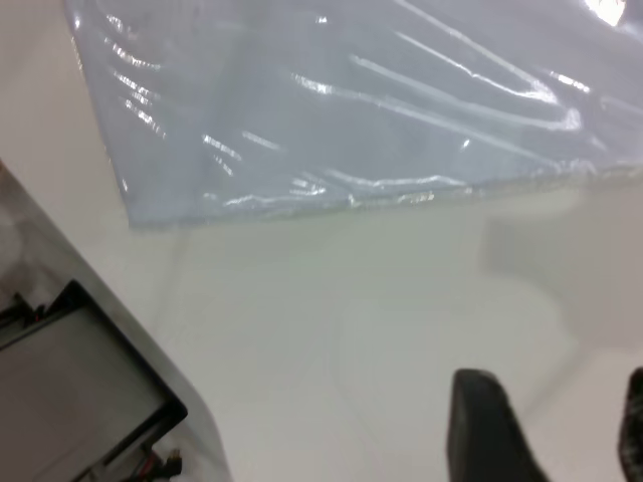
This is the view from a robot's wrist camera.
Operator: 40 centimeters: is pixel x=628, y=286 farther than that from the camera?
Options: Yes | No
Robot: No
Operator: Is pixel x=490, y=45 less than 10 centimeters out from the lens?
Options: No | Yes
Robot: No
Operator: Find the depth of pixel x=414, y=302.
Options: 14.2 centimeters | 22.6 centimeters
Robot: 22.6 centimeters
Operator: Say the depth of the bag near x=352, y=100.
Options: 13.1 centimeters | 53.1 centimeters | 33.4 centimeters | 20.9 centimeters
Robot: 20.9 centimeters
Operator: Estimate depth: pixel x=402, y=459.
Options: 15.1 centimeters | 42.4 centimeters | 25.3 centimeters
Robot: 25.3 centimeters
